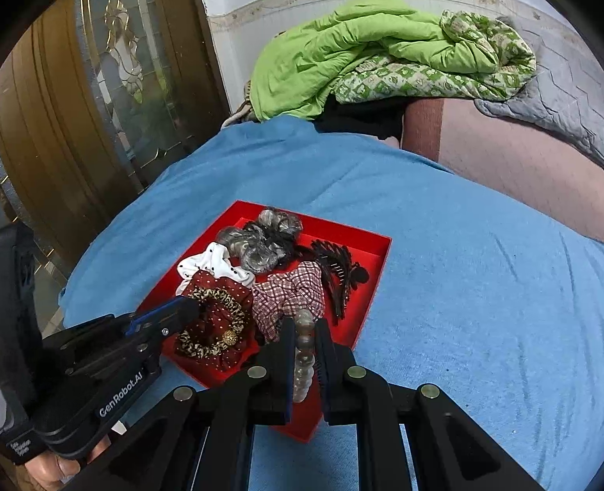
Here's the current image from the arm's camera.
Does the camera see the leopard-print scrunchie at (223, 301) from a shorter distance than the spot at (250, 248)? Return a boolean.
True
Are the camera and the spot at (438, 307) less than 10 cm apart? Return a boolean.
False
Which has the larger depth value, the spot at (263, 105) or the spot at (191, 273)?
The spot at (263, 105).
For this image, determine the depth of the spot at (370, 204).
37.5 cm.
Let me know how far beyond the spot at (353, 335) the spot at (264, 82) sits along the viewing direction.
39.6 cm.
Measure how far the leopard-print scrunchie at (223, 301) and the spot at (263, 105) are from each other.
64.1 cm.
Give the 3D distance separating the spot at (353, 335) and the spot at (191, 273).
18.3 cm.
